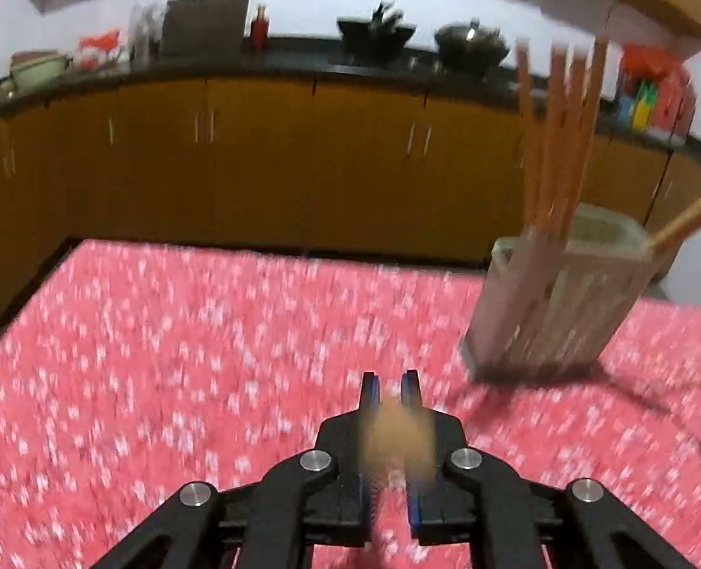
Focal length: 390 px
proximity winner the beige perforated utensil holder at (557, 305) vs the point at (300, 148):
beige perforated utensil holder at (557, 305)
nearest to cam (the red floral tablecloth at (139, 381)|the point at (380, 171)):
red floral tablecloth at (139, 381)
greater camera distance (the point at (572, 438), the point at (70, 142)):
point at (70, 142)
the point at (262, 114) depth from viewpoint (feet):
4.0
measured depth of the point at (659, 126) (feet):
4.5
measured depth of the point at (634, 352) (feet):
1.2
